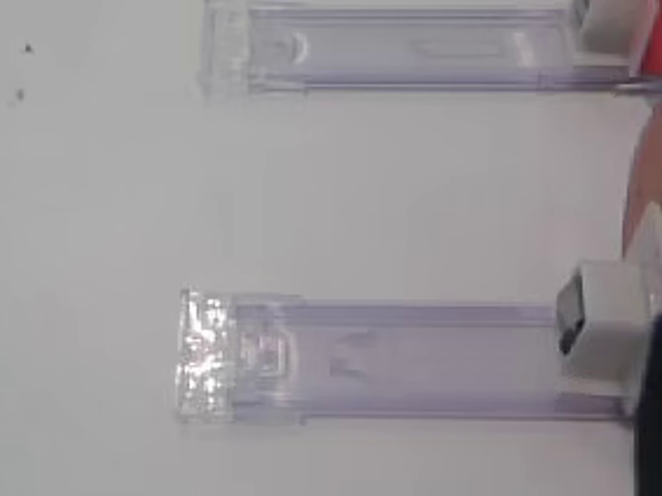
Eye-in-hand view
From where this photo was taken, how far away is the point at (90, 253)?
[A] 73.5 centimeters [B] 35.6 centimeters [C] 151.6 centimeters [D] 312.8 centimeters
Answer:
[B]
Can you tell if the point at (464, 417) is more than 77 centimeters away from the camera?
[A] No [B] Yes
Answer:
[A]
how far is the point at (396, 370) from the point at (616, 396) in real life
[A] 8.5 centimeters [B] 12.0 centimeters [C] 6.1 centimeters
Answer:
[C]
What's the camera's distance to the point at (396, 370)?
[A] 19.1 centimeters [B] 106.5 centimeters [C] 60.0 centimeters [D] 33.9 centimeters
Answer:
[D]
